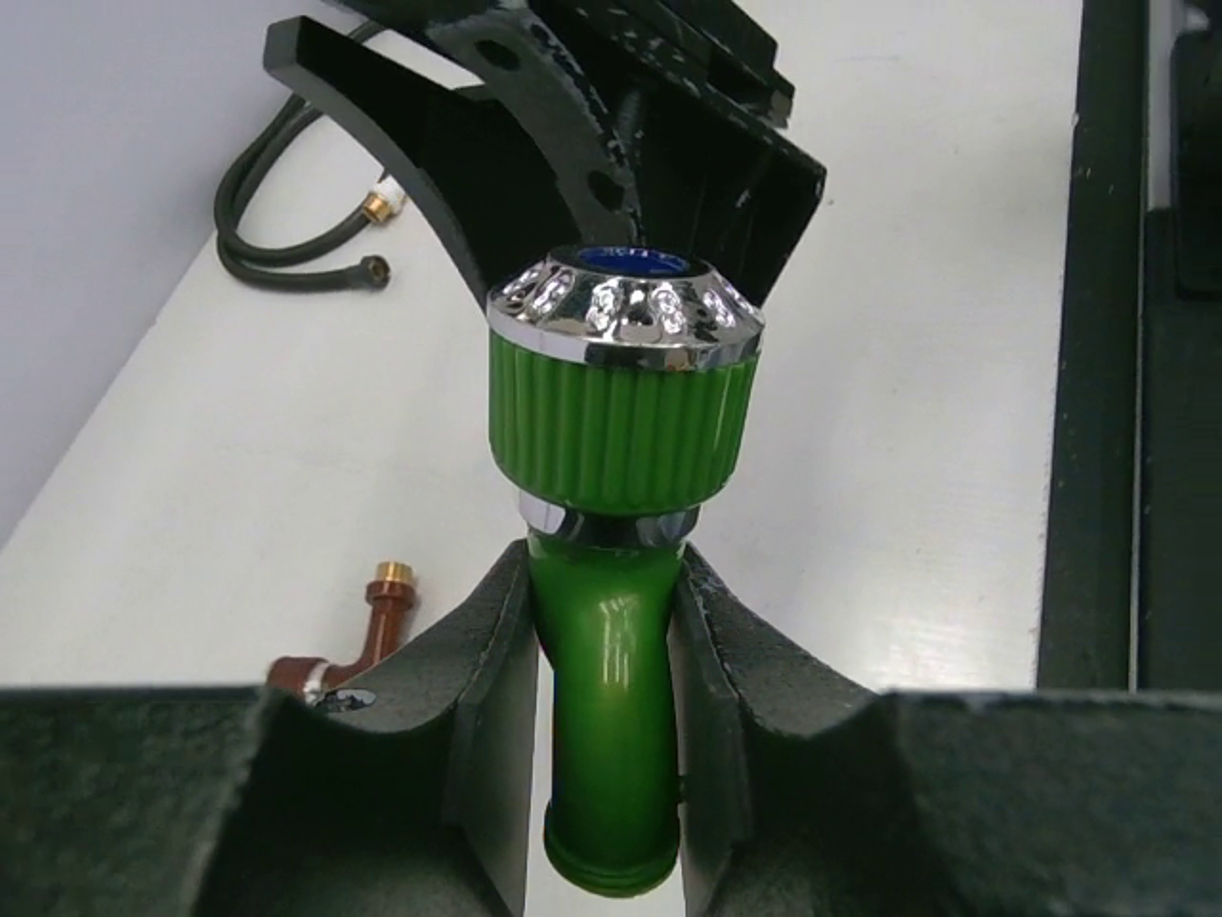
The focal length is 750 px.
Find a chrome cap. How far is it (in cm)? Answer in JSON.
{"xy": [596, 306], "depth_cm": 9.4}
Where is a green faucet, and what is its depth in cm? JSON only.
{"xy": [625, 348], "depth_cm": 9.2}
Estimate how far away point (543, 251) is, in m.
0.209
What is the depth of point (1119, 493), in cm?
33.7
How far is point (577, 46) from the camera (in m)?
0.124
